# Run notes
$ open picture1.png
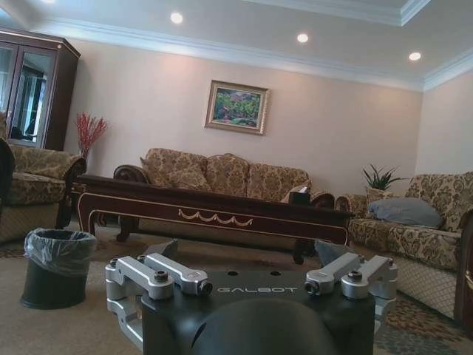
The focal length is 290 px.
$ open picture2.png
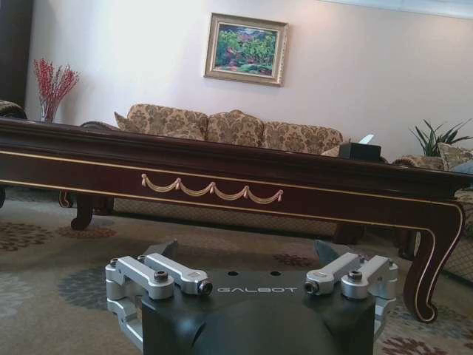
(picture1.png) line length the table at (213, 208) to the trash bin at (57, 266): 0.90 metres
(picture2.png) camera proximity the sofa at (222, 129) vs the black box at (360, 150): The black box
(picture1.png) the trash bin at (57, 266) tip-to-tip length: 0.34 metres
